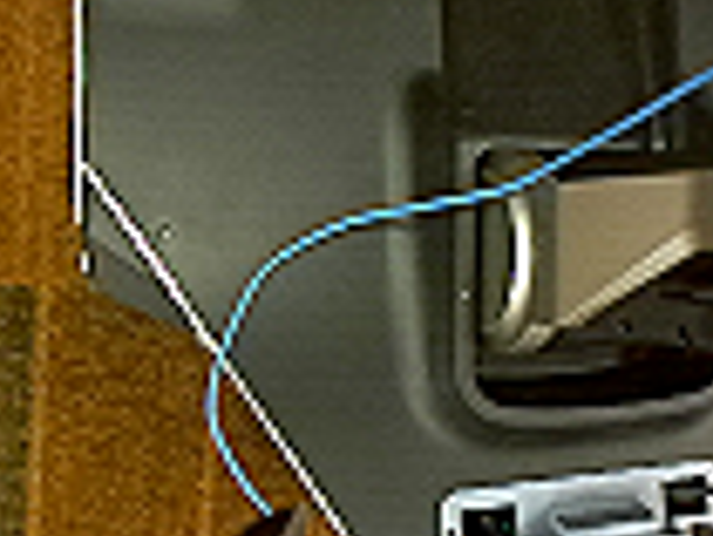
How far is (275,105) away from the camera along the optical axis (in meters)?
0.391

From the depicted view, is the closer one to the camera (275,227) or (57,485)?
(275,227)

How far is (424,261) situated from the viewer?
0.390 metres

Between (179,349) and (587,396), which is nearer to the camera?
(587,396)

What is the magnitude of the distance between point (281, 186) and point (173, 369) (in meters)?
0.366

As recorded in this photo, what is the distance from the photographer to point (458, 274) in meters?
0.371

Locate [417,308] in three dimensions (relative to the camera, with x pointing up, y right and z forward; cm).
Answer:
(-2.6, 3.9, 39.5)

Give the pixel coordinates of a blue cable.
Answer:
[329, 234]

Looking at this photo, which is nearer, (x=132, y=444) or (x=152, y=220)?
(x=152, y=220)

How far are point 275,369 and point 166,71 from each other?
0.195 meters

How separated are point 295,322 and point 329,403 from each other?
56mm

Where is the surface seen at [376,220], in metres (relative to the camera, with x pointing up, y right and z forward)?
(0.030, 0.013, 0.389)

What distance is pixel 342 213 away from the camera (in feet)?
1.293

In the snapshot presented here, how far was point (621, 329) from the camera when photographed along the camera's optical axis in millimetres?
294

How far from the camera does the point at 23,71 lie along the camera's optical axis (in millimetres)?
636

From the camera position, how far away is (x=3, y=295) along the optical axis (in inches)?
25.55

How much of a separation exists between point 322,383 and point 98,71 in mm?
234

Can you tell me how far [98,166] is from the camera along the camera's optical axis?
0.375m
